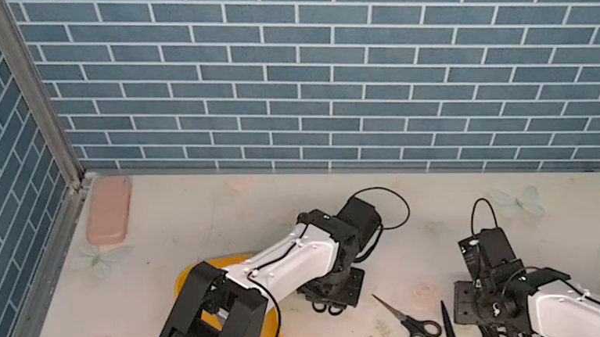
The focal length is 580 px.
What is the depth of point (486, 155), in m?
1.243
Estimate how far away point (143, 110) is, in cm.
114.4
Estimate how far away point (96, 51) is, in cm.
104.0
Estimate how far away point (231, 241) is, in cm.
112.4
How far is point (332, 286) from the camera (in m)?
0.892
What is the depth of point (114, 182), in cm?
120.5
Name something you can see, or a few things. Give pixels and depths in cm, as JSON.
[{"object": "pink pencil case", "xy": [108, 211], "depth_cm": 113.6}]
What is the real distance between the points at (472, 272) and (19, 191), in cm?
82.6
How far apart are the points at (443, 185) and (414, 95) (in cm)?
21.7
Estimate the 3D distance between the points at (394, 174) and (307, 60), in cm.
33.3
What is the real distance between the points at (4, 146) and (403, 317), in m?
0.760
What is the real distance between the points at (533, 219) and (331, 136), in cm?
44.6
